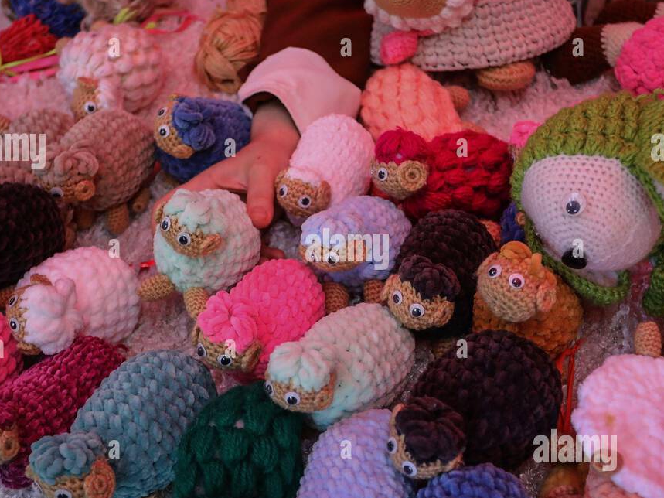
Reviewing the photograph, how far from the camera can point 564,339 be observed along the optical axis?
80cm

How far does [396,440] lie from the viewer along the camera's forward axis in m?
0.68

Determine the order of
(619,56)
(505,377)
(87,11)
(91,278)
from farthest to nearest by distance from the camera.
(87,11), (619,56), (91,278), (505,377)

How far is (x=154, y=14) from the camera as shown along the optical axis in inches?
53.6

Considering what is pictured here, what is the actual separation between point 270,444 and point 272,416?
0.02m

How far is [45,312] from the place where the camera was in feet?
2.65

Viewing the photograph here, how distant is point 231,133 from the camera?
40.7 inches

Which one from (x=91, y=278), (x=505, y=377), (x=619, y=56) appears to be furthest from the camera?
(x=619, y=56)

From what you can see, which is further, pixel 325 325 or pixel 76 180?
pixel 76 180

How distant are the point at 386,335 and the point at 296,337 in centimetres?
9

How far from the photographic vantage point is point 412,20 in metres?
1.01

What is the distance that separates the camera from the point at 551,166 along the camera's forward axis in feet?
2.47

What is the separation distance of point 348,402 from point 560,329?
0.69 ft

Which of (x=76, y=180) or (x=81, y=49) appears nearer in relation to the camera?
(x=76, y=180)

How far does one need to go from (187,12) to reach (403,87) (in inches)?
19.3

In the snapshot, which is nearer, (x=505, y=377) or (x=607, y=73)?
(x=505, y=377)

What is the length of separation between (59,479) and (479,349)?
0.35 meters

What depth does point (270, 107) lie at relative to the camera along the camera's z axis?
1.07 metres

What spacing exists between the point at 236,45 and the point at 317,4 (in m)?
0.13

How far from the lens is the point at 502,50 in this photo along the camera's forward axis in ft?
3.45

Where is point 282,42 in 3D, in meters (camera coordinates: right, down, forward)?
(-0.06, -0.26, 1.13)

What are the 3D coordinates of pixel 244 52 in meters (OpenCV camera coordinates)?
(-0.12, -0.26, 1.19)

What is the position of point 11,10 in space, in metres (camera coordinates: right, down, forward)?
(-0.49, -0.37, 1.38)
